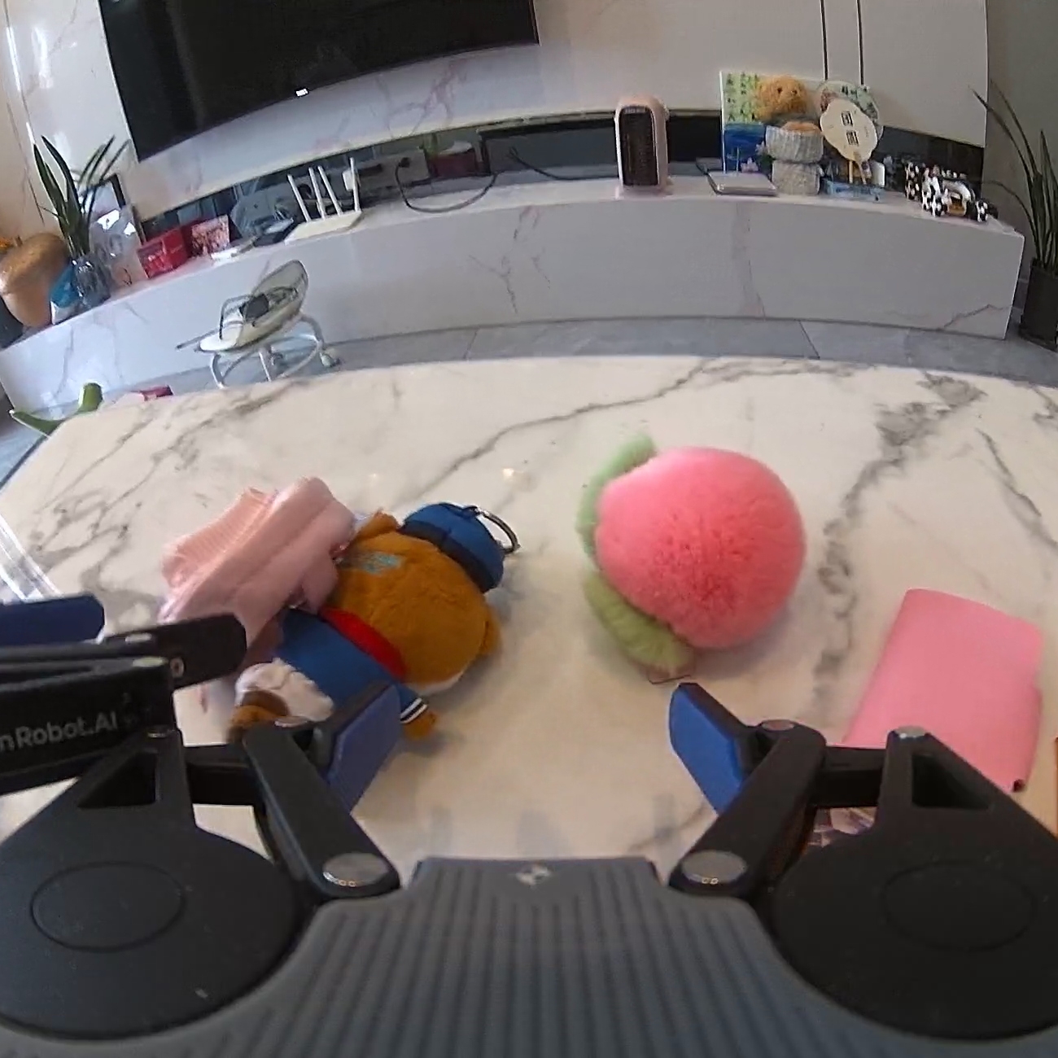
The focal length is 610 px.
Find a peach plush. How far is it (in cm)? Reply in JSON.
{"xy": [698, 562], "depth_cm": 20.9}
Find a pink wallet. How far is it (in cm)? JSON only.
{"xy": [955, 684], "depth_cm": 19.3}
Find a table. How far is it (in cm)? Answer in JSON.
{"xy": [466, 432], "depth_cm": 38.8}
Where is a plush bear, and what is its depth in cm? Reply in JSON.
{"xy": [393, 619], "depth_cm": 21.9}
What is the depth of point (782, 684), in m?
0.232
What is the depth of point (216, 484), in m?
0.392
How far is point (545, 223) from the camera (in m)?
1.249
